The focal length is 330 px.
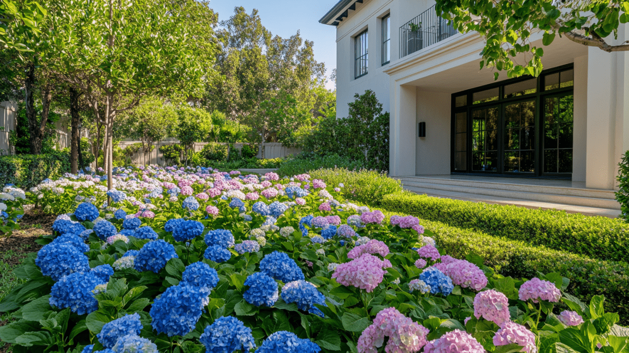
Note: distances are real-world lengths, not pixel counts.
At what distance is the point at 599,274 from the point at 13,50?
706 centimetres

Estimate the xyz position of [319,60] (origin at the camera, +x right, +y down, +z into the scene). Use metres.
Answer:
(0.46, -10.81, 30.62)

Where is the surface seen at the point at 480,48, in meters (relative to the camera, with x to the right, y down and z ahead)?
(3.50, -2.70, 6.96)

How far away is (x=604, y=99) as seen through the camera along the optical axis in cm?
522

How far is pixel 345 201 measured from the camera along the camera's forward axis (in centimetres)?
547

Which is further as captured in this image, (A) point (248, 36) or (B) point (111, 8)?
(A) point (248, 36)

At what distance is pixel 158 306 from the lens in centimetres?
109

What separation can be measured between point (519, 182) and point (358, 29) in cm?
888

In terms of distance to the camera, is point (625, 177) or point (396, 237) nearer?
point (396, 237)

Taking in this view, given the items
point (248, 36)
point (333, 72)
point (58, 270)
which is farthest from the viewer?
point (333, 72)

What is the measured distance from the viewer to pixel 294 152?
20047 millimetres

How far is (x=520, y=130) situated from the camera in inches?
349

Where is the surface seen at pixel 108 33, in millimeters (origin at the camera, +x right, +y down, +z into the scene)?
(-2799, -1935, 4473)

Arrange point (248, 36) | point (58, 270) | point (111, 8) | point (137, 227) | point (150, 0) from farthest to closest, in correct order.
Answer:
point (248, 36), point (150, 0), point (111, 8), point (137, 227), point (58, 270)

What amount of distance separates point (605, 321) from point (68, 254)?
7.10 feet

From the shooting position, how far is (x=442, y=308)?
4.89 feet

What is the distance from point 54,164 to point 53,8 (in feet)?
15.4

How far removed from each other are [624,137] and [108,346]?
6809mm

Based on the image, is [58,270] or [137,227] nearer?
[58,270]

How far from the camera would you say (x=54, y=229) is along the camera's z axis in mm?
2160

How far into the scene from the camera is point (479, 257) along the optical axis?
1973 mm

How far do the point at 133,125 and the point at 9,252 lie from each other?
13.4 meters

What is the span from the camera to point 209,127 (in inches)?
710
